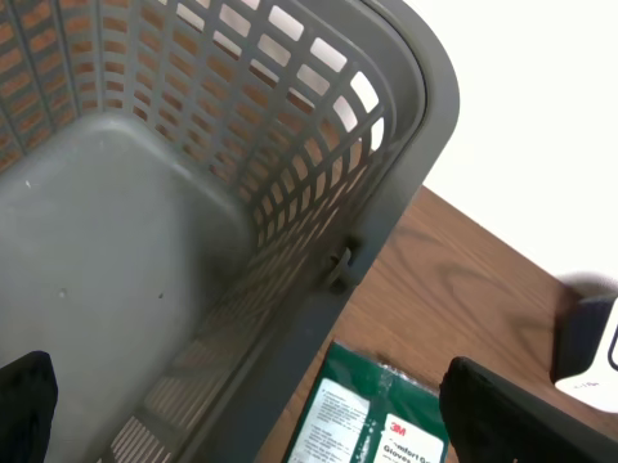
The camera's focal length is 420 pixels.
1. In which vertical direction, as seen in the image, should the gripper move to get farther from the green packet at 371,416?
up
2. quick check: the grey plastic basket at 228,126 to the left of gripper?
yes
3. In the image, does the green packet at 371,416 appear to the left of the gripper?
no
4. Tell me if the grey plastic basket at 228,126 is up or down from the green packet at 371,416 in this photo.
up
